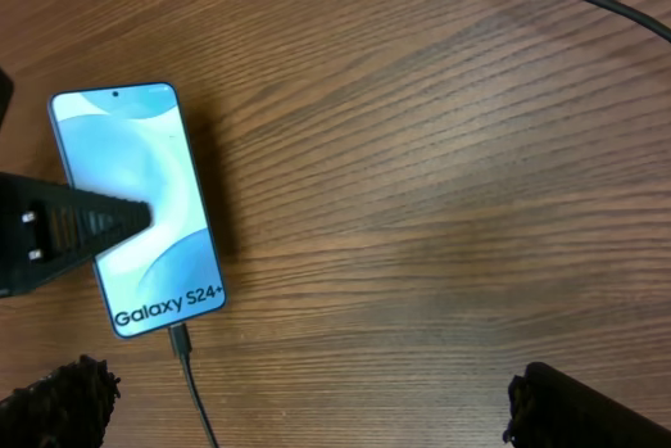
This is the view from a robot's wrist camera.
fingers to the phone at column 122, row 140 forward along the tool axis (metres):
0.186
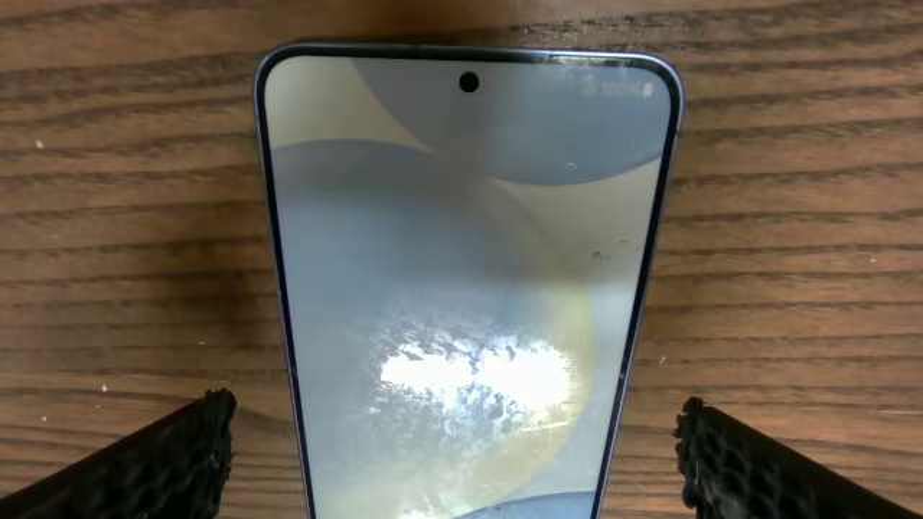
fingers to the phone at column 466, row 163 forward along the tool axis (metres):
0.017
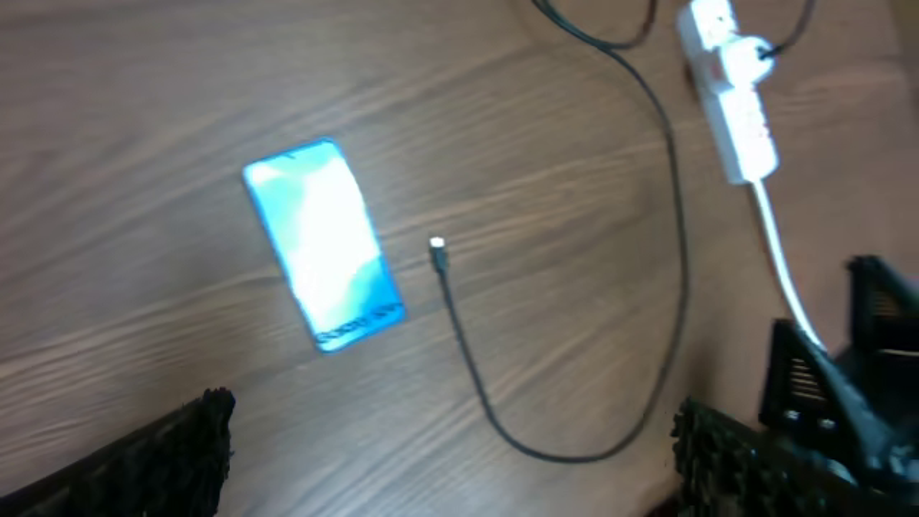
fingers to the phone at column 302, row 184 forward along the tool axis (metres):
0.280
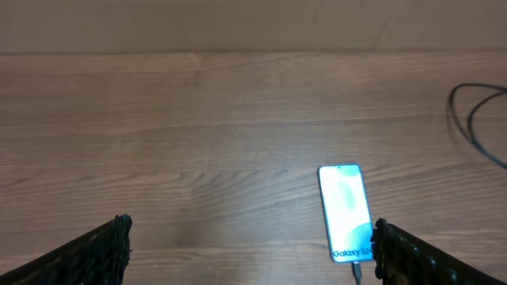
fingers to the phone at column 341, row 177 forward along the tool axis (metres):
0.307
